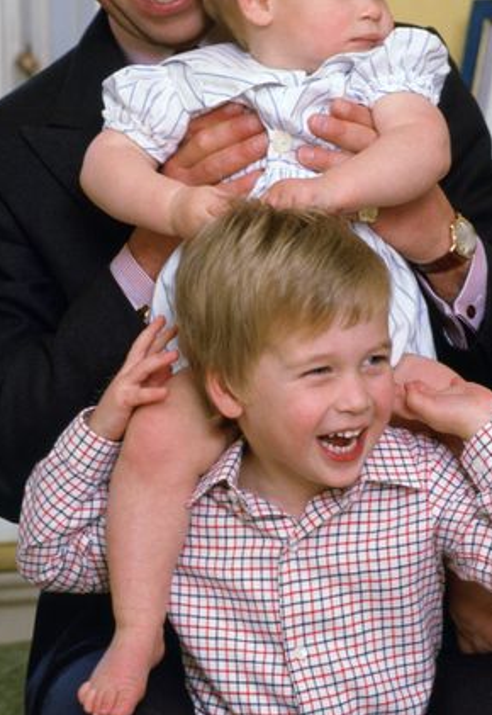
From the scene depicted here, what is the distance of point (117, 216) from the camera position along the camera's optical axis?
6.73ft

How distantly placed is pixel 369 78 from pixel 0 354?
0.60 metres

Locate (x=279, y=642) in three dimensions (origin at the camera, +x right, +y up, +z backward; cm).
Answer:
(3, -29, -194)

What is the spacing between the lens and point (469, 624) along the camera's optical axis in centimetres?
207

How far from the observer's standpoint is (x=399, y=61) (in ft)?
6.53

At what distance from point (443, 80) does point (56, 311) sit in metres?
0.58

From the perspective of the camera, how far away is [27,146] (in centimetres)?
237

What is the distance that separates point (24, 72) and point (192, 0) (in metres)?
1.30

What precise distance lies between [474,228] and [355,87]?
0.33 metres

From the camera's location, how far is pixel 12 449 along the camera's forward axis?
87.5 inches

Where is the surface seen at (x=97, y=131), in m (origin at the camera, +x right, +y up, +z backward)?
(-0.19, 0.28, -2.36)

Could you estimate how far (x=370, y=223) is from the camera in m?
2.05

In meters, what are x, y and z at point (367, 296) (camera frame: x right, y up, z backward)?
(0.12, 0.06, -1.85)

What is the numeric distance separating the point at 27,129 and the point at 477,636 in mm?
852

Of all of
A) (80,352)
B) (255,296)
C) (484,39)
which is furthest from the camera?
(484,39)

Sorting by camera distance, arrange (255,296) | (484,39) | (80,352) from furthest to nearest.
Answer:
(484,39)
(80,352)
(255,296)

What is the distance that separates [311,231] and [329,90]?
23 centimetres

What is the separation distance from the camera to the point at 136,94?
2074mm

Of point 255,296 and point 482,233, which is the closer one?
point 255,296

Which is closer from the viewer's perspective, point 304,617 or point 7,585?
point 304,617

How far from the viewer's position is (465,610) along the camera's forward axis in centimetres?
207

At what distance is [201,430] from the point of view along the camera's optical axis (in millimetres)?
1960
